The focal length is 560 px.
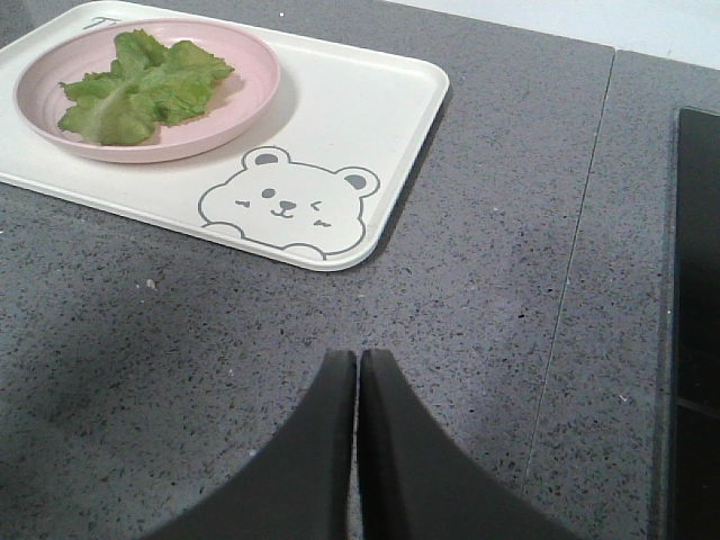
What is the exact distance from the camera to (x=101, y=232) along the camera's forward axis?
35.2 centimetres

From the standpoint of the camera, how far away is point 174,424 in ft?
0.869

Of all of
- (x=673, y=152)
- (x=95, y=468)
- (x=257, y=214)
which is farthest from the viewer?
(x=673, y=152)

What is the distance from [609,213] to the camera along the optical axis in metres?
0.385

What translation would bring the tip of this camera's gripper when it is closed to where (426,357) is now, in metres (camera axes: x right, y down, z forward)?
(0.036, 0.026, 0.177)

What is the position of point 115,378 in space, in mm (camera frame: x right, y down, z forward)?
(-122, 64, 281)

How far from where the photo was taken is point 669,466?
260 mm

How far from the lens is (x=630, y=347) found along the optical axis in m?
0.307

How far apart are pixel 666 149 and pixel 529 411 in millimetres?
278

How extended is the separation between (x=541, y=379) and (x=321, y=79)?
1.058ft

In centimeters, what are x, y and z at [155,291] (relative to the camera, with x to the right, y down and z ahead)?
(-11.7, 2.3, 32.0)

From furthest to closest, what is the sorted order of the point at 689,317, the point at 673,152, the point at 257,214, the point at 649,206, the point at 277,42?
the point at 277,42 → the point at 673,152 → the point at 649,206 → the point at 257,214 → the point at 689,317

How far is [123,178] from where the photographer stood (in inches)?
15.17

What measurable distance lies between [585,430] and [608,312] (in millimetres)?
80

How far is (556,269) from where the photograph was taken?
0.346 metres

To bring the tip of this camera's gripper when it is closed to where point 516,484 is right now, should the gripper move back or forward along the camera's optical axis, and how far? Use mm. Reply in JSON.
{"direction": "forward", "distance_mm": 133}

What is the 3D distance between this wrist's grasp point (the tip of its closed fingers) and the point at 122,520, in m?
0.173

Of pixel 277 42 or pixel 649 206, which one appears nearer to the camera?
pixel 649 206

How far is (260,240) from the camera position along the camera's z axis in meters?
0.351

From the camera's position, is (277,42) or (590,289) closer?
(590,289)

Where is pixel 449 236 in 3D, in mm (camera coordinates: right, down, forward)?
(58, -9, 363)

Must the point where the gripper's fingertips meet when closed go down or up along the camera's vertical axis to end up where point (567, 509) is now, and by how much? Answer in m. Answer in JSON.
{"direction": "down", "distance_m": 0.083}

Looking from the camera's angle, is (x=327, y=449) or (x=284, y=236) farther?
(x=284, y=236)

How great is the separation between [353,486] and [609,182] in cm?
29.0

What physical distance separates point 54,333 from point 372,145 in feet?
0.813

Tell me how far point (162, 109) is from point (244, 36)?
11.3 centimetres

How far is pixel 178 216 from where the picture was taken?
36.2 cm
